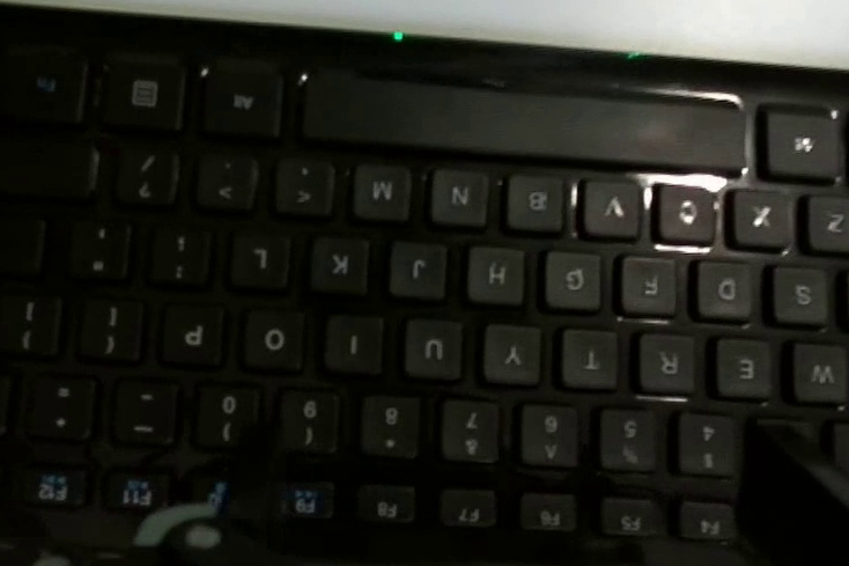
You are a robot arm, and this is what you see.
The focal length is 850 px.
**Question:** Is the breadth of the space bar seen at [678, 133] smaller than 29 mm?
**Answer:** yes

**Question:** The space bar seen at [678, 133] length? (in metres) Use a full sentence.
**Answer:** End to end, the space bar seen at [678, 133] spans about 0.111 m.

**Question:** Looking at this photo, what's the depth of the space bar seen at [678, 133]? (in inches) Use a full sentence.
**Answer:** The range from the camera to the space bar seen at [678, 133] is 8.4 in.

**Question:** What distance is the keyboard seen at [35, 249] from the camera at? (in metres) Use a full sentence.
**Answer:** The distance from the camera to the keyboard seen at [35, 249] is 0.200 m.

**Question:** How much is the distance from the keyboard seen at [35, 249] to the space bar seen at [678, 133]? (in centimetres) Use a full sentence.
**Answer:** The distance from the keyboard seen at [35, 249] to the space bar seen at [678, 133] is 16.0 cm.

